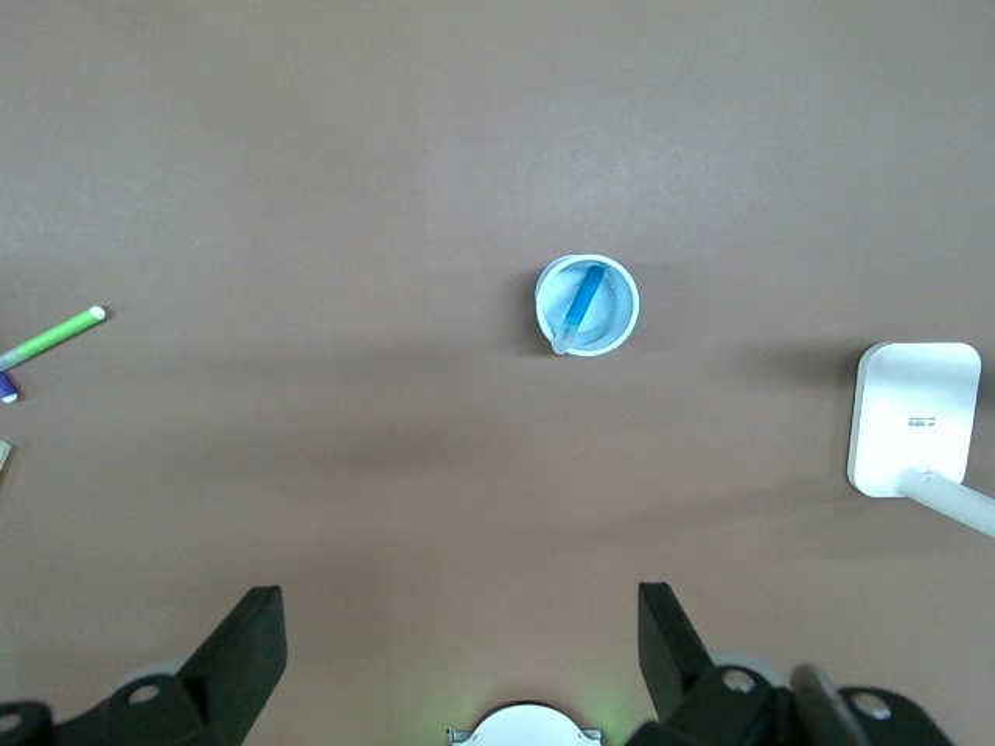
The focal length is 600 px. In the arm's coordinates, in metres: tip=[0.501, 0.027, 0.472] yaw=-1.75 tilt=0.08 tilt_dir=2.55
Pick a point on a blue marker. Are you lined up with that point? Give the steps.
Blue marker: pixel (565, 334)
Where the gripper would land: (501, 346)
Gap right in the picture ≈ 0.058 m
Gap up in the picture ≈ 0.024 m
Picture right, in the arm's axes = (cos(yaw), sin(yaw)) = (cos(-1.75), sin(-1.75)) = (-0.178, -0.984)
Picture up, in the arm's axes = (-sin(yaw), cos(yaw)) = (0.984, -0.178)
Move = gap right × picture right + gap up × picture up = 0.058 × (-0.178, -0.984) + 0.024 × (0.984, -0.178) = (0.013, -0.061) m
Target = tip + move = (0.501, 0.027) + (0.013, -0.061) = (0.514, -0.034) m
Distance to move = √(0.013² + (-0.061)²) = 0.062 m
Lined up (within 0.02 m)? 0.062 ≥ 0.02, so no
